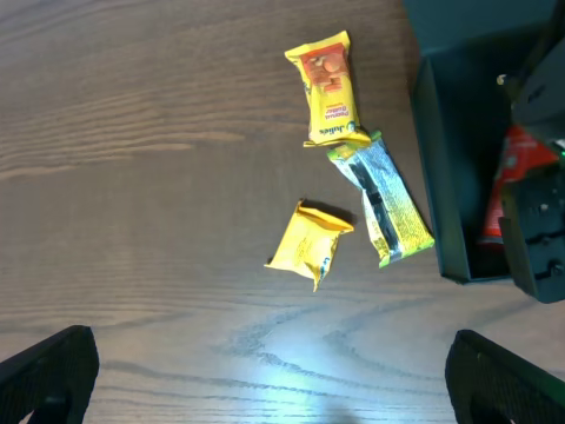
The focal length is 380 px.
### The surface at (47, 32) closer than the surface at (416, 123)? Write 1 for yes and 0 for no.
0

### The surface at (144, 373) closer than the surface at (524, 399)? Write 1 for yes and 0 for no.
0

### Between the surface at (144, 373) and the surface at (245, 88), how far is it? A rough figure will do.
about 33 cm

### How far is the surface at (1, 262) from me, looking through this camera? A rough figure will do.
about 47 cm

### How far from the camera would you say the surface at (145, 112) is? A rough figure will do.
about 44 cm

